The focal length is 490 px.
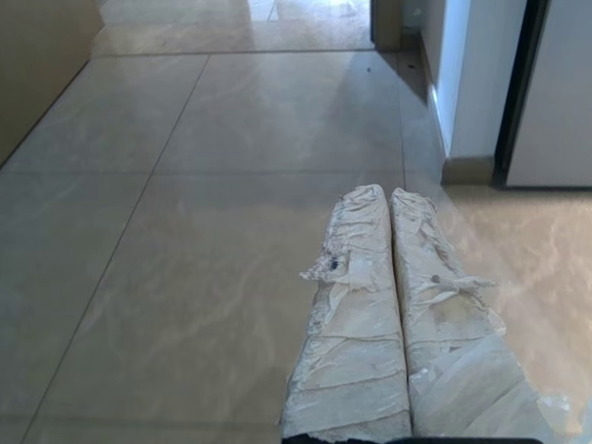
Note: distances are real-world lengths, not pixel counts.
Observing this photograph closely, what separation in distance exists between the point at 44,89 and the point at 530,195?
1339mm

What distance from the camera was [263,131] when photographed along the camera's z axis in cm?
131.5

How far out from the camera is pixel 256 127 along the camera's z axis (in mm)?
1330

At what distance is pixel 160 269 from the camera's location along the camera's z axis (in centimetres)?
100.9

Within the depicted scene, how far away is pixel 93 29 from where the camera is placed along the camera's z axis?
1.809 metres

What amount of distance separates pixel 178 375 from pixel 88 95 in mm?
1040

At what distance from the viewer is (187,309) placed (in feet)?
3.045

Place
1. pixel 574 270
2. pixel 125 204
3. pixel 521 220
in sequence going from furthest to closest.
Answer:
pixel 125 204, pixel 521 220, pixel 574 270

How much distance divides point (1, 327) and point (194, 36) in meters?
1.194

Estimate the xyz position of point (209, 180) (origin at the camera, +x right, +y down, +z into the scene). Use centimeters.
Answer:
(-20.0, -9.6, 118.9)

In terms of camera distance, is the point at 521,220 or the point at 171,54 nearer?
the point at 521,220

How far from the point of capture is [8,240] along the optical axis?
1.119 metres

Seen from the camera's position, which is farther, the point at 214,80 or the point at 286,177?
the point at 214,80

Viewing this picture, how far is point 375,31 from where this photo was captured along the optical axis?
1.540 m

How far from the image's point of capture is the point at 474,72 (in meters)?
0.909

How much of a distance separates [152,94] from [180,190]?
475 millimetres

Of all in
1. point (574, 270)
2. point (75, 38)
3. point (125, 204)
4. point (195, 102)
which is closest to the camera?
point (574, 270)

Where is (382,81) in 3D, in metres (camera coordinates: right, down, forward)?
(0.257, -0.415, 1.446)

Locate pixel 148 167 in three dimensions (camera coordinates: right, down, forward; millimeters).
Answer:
(-359, -134, 1254)

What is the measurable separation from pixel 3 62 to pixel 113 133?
306 mm

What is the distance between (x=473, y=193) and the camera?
106.1 centimetres

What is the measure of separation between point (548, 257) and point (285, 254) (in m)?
0.516
